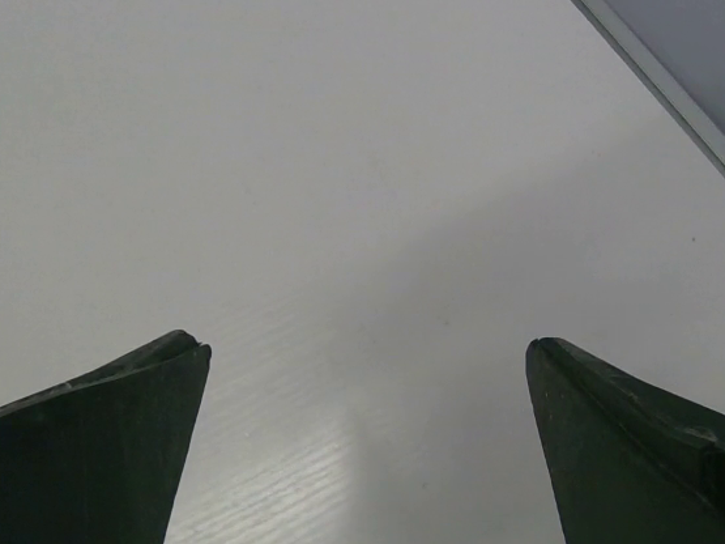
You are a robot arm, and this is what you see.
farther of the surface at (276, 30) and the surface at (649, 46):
the surface at (276, 30)
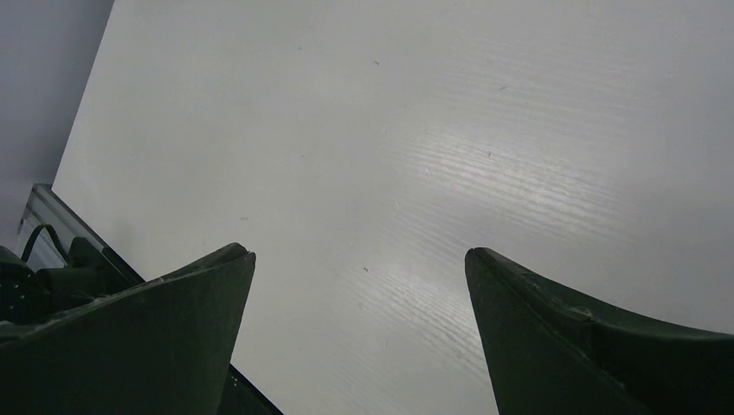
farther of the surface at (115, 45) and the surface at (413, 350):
the surface at (115, 45)
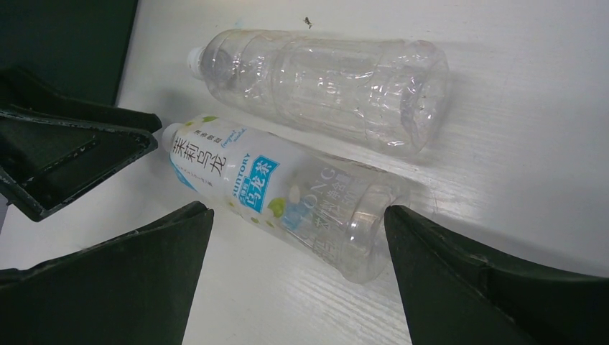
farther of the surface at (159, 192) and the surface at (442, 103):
the surface at (159, 192)
